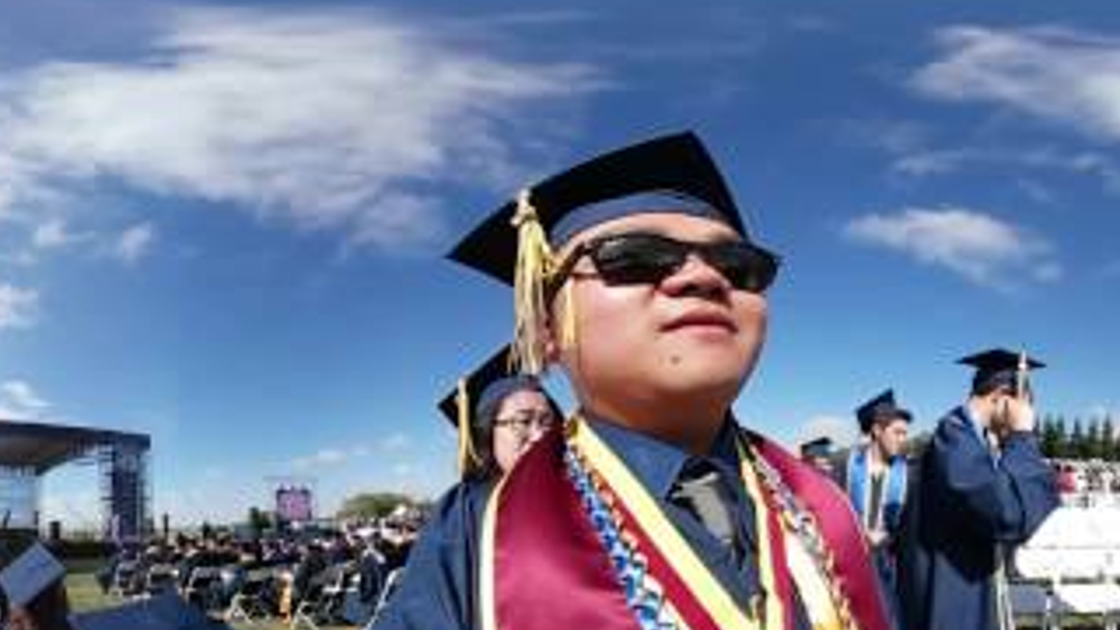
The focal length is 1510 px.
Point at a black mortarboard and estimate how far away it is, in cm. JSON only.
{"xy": [603, 201], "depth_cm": 133.9}
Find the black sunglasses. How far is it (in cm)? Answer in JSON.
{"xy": [673, 253], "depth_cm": 129.4}
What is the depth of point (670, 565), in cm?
128.1
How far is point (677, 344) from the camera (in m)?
1.299
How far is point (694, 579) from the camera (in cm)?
128.0
